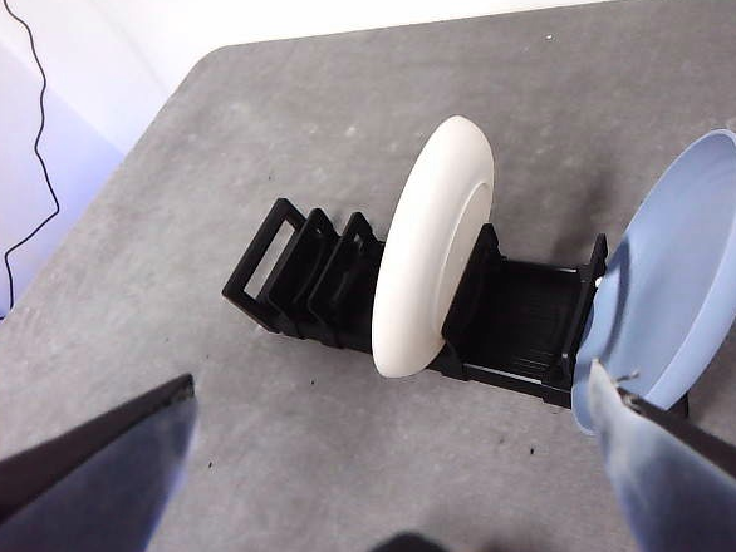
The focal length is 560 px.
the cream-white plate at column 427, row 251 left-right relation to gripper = Right.
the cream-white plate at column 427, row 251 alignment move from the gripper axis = Right: 1.7 cm / down: 3.3 cm.
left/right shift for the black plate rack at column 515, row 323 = Right: 10.0 cm.
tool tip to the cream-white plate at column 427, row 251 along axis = 20.6 cm.
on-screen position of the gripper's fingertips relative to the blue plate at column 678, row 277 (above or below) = Below.
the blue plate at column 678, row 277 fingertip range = 29.3 cm.
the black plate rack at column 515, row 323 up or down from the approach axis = Down.
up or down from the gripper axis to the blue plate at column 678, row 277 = Down.
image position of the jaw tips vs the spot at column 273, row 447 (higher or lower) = Higher.
